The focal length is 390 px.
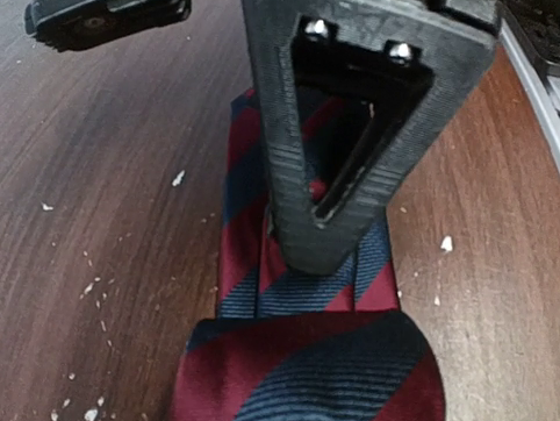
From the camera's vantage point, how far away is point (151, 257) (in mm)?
147

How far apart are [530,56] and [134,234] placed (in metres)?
0.266

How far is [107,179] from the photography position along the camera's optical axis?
0.174m

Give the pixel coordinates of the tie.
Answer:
[309, 386]

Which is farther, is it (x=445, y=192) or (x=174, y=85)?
(x=174, y=85)

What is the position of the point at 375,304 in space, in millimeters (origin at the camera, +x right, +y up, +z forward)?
(31, -31, 123)

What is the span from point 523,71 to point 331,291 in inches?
8.08

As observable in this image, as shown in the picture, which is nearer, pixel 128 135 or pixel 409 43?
pixel 409 43

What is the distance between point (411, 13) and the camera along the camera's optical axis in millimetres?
82

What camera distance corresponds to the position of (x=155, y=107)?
20.5cm

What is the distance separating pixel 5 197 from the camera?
0.174 meters

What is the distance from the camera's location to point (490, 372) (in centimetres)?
11.0

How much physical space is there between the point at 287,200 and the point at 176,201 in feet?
0.245

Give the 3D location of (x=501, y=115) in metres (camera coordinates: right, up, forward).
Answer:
(0.121, 0.053, 0.187)

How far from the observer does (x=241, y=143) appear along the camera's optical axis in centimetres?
17.4

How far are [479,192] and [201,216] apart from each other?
0.120m

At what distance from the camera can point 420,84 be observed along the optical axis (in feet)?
0.311
